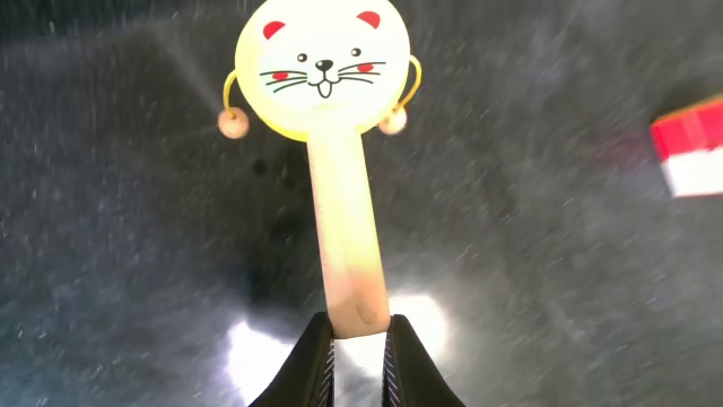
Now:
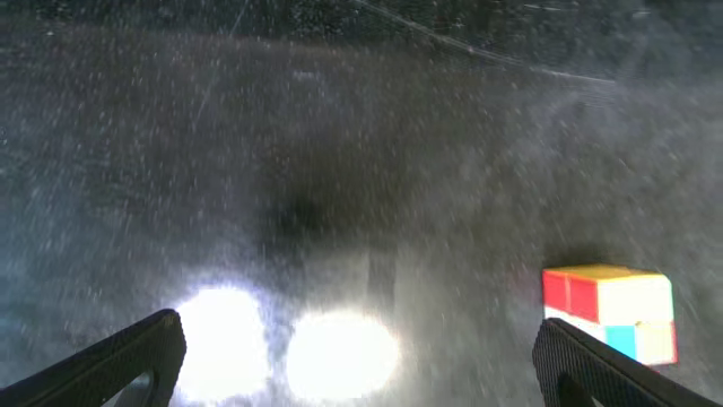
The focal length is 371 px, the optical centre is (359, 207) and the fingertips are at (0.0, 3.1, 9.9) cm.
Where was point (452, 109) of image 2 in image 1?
out of view
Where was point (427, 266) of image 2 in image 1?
[532, 158]
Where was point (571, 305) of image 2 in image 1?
[707, 141]
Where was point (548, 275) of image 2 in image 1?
[660, 125]
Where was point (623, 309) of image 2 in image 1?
out of view
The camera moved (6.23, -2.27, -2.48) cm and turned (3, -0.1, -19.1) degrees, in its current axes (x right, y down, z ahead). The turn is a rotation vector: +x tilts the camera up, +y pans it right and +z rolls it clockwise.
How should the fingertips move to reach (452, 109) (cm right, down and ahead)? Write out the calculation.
Match in image 1: out of view, so can't triangulate
Estimated depth ≈ 25.7 cm
Right of the camera = (x − centre x) × depth ÷ focal length = (452 − 359) × 25.7 ÷ 371 = 6.4 cm
Down from the camera = (y − centre y) × depth ÷ focal length = (109 − 207) × 25.7 ÷ 371 = -6.8 cm
From the fingertips = (right, down, depth) − fingertips = (6.4, -6.8, 25.7) − (0.0, 3.1, 9.9) = (6.4, -9.9, 15.8) cm
Between the fingers? no
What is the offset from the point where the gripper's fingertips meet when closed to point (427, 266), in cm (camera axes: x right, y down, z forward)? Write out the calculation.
Match in image 1: (532, 158)
Lens distortion: small
Corrected for the turn = (532, 158) rotated by (-3, 0.1, 19.1) degrees = (536, 236)
Disparity in x = 536 − 427 = 109 px
Pixels from centre = 536 − 359 = 177 px
Depth = (focal length × move right − pixels from centre × move ahead) ÷ disparity = (371 × 6.23 − 177 × (-2.48)) ÷ 109 = (2311.33 − (-438.96)) ÷ 109 = 2750.29 ÷ 109 = 25.2 cm
Right of the camera = (x − centre x) × depth ÷ focal length = (427 − 359) × 25.2 ÷ 371 = 4.6 cm
Down from the camera = (y − centre y) × depth ÷ focal length = (266 − 207) × 25.2 ÷ 371 = 4.0 cm
From the fingertips = (right, down, depth) − fingertips = (4.6, 4.0, 25.2) − (0.0, 3.1, 9.9) = (4.6, 0.9, 15.3) cm
Between the fingers? no
